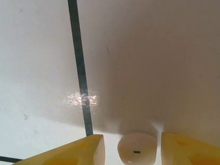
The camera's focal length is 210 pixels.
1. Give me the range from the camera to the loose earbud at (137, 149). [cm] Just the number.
9.4
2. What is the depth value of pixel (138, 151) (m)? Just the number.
0.094
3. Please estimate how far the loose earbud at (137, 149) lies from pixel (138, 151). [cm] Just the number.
0.1
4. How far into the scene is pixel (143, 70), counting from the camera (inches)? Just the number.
3.4
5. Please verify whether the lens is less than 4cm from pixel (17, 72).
No.
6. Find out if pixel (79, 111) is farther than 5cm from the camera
Yes.
